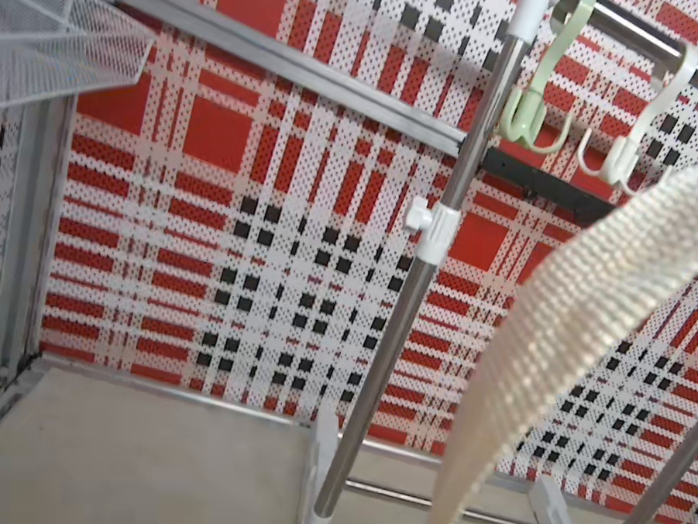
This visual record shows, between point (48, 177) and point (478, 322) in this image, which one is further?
point (478, 322)

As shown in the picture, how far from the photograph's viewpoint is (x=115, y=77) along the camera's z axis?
55.5cm

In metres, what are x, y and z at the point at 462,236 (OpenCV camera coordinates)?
(0.166, -0.034, 0.731)

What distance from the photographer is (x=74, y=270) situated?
0.749 metres

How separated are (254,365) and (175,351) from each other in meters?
0.110

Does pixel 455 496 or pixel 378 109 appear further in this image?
pixel 378 109

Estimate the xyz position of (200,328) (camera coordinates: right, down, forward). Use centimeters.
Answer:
(-20.3, 9.1, 79.0)

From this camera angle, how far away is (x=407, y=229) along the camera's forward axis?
46.5 cm

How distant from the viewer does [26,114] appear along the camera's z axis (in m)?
0.642

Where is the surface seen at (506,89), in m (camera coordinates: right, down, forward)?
(0.132, -0.132, 0.422)

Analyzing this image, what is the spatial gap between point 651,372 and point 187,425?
0.731m

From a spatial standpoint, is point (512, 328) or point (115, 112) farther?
point (115, 112)

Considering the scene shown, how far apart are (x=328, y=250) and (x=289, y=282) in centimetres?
7.2

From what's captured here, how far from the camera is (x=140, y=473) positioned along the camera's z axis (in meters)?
0.640

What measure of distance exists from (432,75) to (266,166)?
233 millimetres

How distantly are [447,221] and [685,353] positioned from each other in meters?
0.614

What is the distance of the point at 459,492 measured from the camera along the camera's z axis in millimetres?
73

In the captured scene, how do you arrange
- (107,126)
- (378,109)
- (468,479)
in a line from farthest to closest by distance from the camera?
(107,126) > (378,109) > (468,479)

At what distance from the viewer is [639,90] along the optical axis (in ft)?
2.096

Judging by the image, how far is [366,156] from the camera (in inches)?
27.18

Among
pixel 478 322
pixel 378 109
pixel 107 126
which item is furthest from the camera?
pixel 478 322

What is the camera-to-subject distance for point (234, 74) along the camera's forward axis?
2.149 ft

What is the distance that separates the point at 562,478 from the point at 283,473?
1.739 ft
